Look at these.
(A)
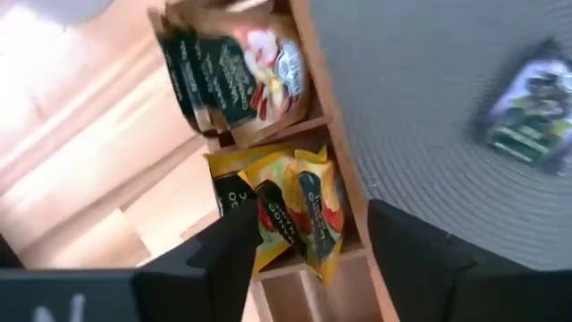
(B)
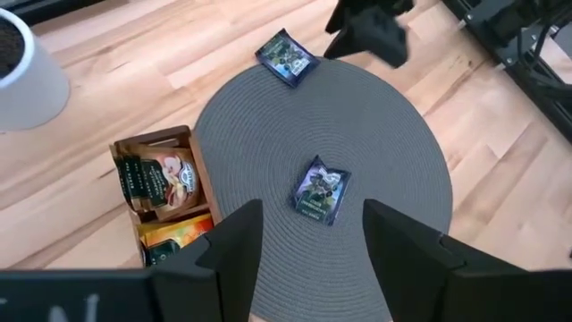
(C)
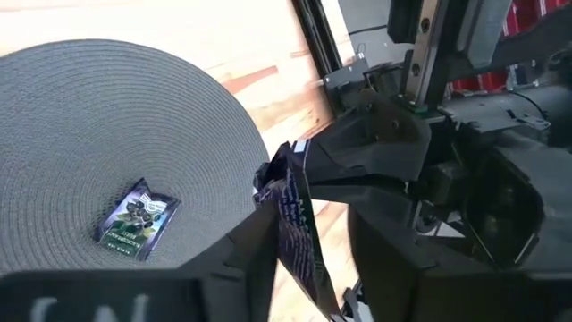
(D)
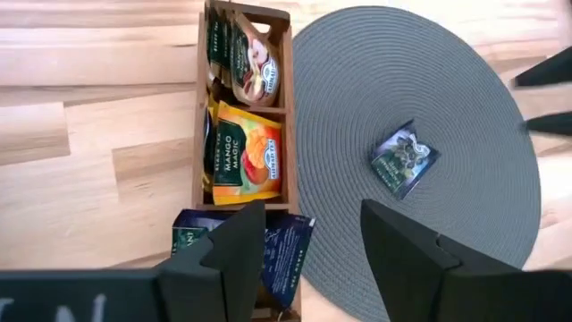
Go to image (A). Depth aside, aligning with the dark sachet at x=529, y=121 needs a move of 14.7 cm to the right and 1.8 cm up.
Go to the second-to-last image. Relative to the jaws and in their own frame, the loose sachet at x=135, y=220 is 17.2 cm to the left, 10.4 cm down and 16.8 cm forward.
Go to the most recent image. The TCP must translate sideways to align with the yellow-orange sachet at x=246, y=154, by 4.0 cm to the left.
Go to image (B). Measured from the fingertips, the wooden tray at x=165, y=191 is 20.2 cm away.
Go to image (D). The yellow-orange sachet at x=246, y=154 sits 20.7 cm from the camera.
